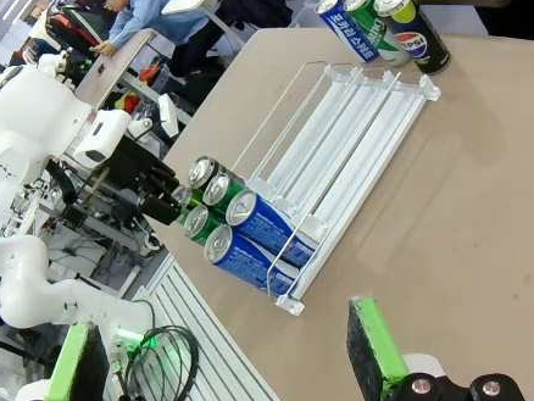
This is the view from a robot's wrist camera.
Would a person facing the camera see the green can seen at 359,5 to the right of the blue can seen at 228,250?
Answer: no
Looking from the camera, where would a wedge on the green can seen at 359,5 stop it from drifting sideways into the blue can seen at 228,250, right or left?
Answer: left
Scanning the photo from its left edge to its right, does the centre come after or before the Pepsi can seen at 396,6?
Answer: before
